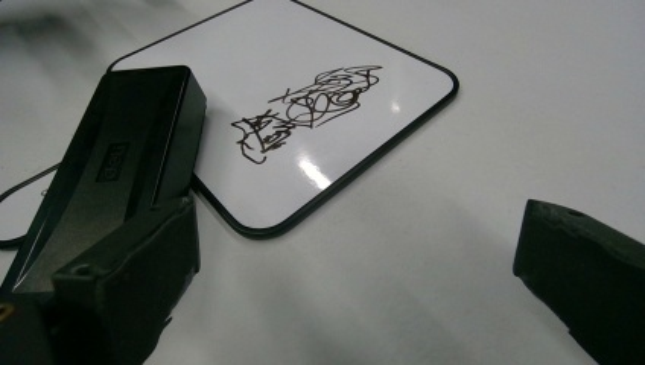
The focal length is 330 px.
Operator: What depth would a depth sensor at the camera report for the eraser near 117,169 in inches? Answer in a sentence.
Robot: The estimated depth of the eraser near 117,169 from the camera is 5.5 in.
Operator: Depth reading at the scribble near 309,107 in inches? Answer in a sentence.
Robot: From where the picture was taken, the scribble near 309,107 is about 7.8 in away.
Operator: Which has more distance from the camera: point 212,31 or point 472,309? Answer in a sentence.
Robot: In terms of distance to the camera, between point 472,309 and point 212,31 the larger belongs to point 212,31.
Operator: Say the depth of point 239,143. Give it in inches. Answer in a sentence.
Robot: Seen from the camera, point 239,143 lies at a depth of 7.3 in.
